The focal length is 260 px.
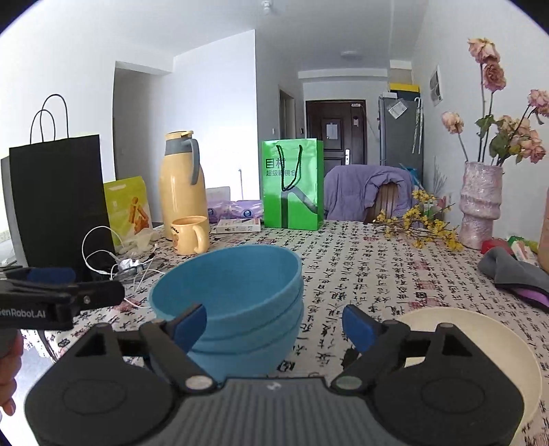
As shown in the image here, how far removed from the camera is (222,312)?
29.4cm

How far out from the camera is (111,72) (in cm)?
196.7

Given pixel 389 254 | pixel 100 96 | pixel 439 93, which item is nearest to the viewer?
pixel 389 254

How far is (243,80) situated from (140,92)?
191.5 centimetres

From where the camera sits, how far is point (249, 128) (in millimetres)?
2805

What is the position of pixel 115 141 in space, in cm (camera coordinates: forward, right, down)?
(360.3, -285.2, -189.5)

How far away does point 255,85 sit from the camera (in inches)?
102.07

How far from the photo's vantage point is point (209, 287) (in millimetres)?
295

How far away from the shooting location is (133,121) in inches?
131.60

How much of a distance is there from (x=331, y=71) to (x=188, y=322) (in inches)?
197.74

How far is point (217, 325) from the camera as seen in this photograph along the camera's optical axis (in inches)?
6.73

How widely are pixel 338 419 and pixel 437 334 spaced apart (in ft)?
0.180

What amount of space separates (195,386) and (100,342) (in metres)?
0.049

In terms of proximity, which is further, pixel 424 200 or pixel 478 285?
pixel 424 200

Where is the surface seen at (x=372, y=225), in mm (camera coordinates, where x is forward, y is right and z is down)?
(785, 313, -71)

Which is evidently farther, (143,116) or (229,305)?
(143,116)

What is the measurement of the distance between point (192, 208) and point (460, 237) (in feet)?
2.556

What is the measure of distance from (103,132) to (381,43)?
12.170ft

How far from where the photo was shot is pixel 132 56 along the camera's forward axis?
2153 mm

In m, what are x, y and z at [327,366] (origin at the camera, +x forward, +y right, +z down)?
(0.255, 0.057, 0.130)

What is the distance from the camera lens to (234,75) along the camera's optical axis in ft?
8.565

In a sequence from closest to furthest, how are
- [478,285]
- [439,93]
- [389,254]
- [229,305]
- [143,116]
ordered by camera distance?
[229,305] < [478,285] < [389,254] < [439,93] < [143,116]

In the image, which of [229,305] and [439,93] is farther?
[439,93]
